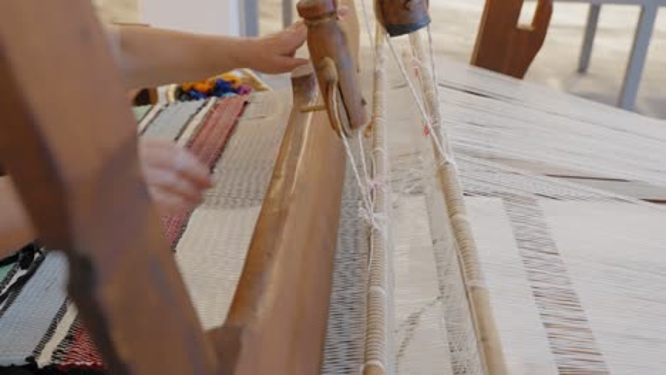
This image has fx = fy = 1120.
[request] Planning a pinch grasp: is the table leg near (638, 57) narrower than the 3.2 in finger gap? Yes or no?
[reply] yes
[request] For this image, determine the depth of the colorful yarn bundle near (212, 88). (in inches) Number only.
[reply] 104.1
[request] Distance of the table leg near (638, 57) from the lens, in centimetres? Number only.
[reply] 307.2
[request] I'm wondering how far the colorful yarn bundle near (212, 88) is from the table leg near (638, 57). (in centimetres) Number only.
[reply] 120.4
